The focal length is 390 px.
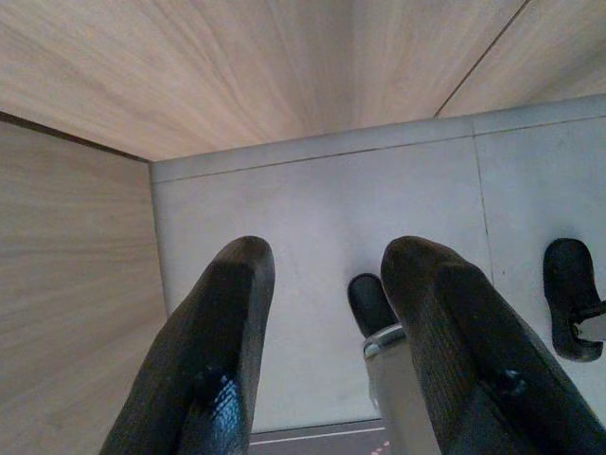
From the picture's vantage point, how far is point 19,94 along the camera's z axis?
0.337m

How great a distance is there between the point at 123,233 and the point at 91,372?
20.8cm

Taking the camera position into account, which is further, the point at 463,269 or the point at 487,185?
the point at 487,185

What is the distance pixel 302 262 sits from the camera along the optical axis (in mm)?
693

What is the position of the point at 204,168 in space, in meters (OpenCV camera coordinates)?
(-0.189, -0.101, 0.708)

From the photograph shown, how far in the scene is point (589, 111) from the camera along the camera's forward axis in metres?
0.640

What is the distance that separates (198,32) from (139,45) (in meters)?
0.045

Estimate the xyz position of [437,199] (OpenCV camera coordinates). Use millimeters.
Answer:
(228, -41, 671)

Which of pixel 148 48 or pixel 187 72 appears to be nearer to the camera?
pixel 148 48

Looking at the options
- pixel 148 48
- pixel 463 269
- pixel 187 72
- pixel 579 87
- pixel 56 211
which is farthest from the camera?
pixel 579 87

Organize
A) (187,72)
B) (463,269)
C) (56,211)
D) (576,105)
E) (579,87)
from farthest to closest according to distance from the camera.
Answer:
(576,105)
(579,87)
(56,211)
(187,72)
(463,269)

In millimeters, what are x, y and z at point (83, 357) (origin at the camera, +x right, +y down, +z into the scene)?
(-288, 173, 488)

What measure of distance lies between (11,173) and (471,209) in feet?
2.148

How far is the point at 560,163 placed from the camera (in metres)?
0.649

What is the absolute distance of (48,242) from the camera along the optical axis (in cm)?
45.3

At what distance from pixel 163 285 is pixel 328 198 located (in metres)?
0.346

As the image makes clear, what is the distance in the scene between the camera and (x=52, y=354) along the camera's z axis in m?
0.442

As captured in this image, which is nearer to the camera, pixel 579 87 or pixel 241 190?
pixel 579 87

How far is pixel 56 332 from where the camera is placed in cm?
45.1

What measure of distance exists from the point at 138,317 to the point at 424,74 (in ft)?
1.802

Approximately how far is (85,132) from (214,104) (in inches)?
7.02

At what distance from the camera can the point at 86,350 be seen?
495 millimetres

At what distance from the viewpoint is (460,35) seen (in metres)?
0.342
